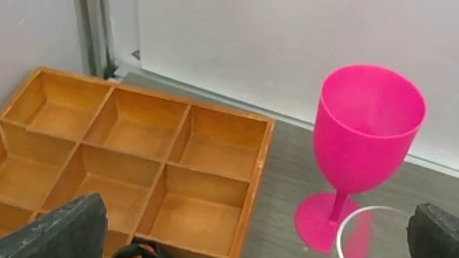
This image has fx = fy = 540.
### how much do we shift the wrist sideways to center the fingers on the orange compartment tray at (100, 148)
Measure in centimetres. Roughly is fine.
Left 15 cm.

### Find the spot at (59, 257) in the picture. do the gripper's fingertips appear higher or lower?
Higher.

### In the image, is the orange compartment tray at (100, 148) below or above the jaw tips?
Above.

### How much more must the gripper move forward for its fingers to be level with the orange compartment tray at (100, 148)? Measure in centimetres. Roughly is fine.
24 cm.

